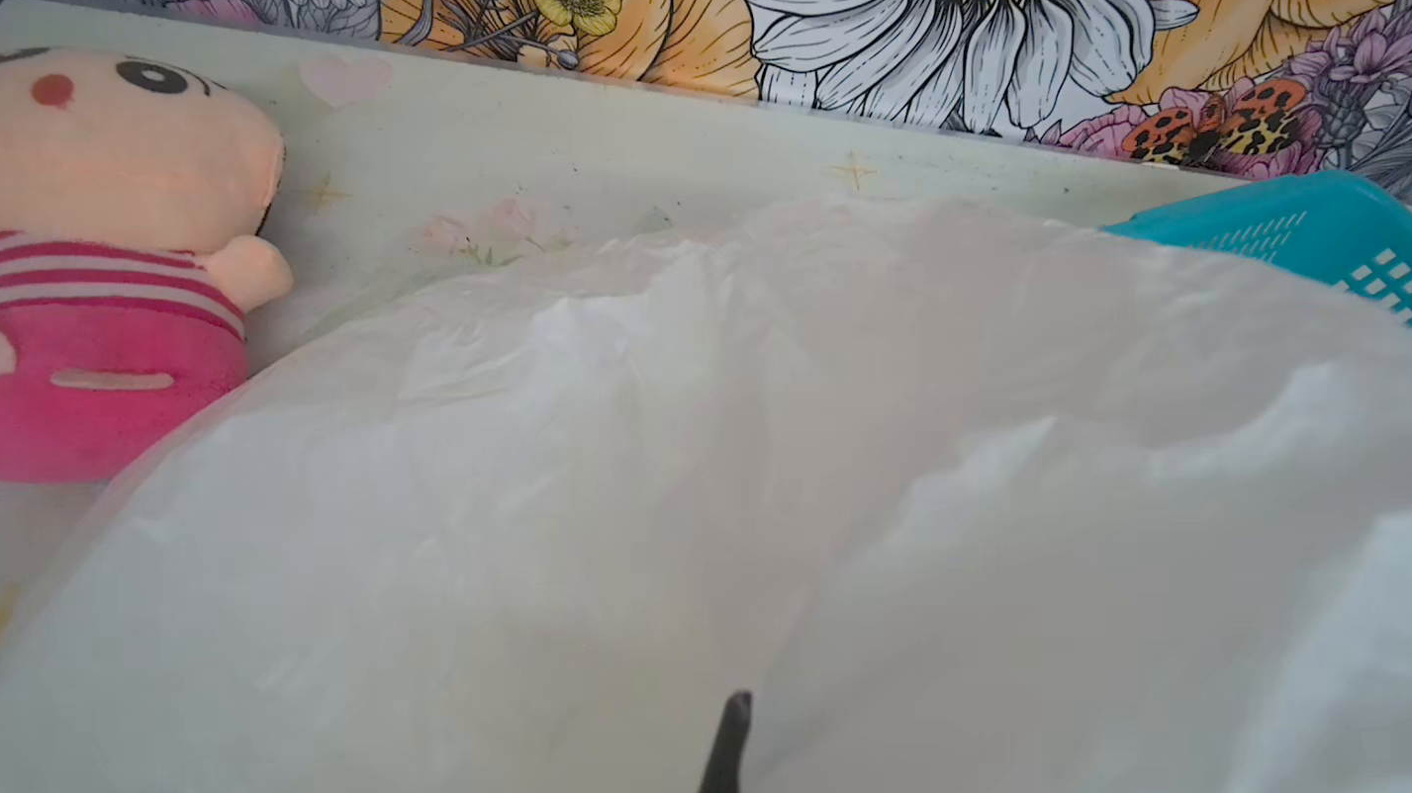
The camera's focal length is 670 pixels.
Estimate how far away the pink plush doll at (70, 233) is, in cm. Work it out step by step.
True span ≈ 16.4 cm
Edge pixels: (38, 482), (94, 53)
Apparent span = sqrt((94 - 38)^2 + (482 - 53)^2) = 433 px
Depth = focal length * true span / apparent span = 670 * 16.4 / 433 = 25.4 cm
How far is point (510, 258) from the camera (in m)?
0.374
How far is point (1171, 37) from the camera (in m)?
0.501
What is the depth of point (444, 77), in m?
0.439
